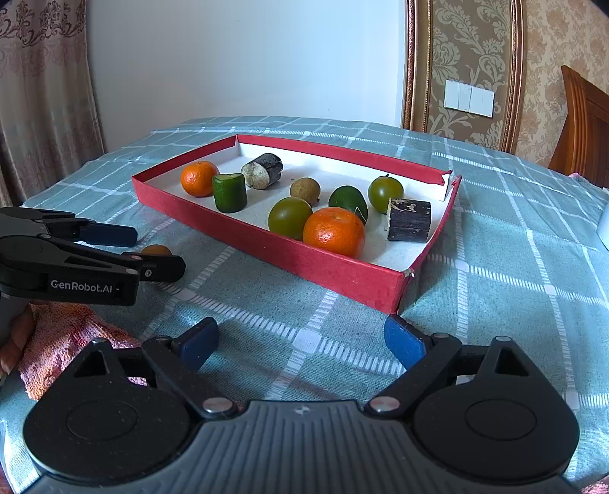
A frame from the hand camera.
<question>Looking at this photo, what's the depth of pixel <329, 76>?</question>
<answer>About 0.785 m.</answer>
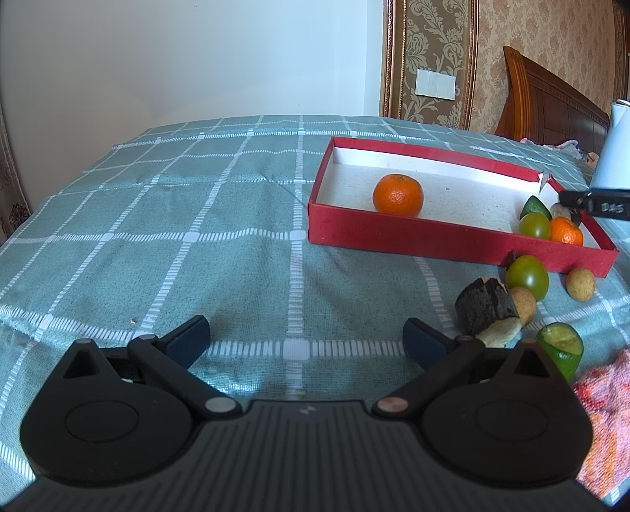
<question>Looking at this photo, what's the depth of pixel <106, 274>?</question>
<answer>About 0.188 m.</answer>
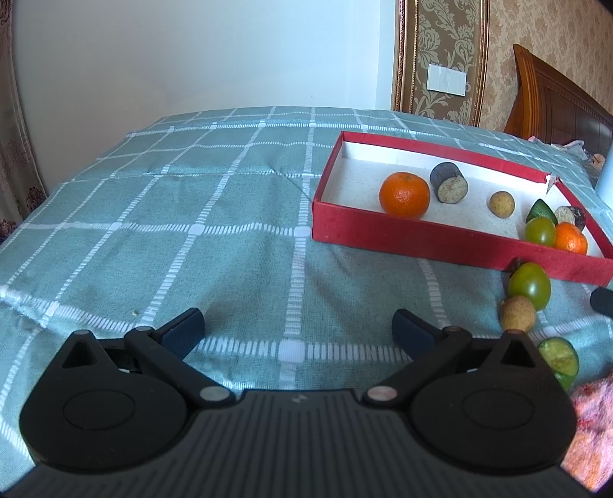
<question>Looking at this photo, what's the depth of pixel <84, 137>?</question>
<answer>About 0.687 m.</answer>
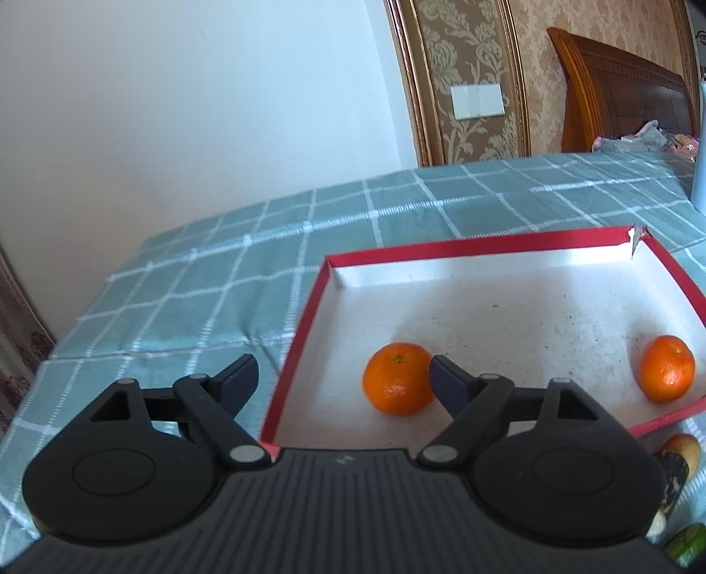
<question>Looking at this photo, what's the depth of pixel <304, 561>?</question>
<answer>About 0.034 m.</answer>
